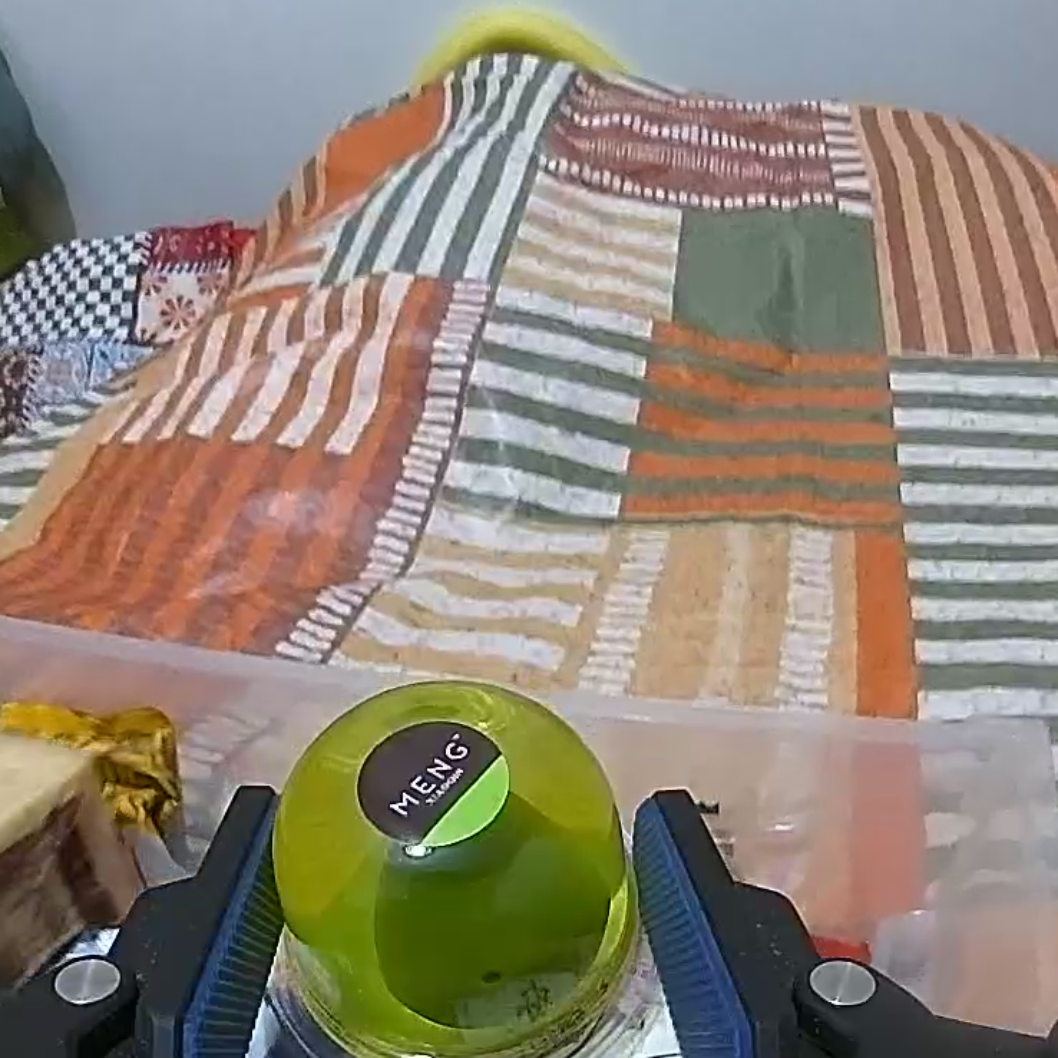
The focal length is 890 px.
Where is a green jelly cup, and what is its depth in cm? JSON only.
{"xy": [453, 880], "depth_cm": 8.9}
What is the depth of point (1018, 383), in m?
0.340
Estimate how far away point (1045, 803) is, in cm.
11.0
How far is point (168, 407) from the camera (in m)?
0.426
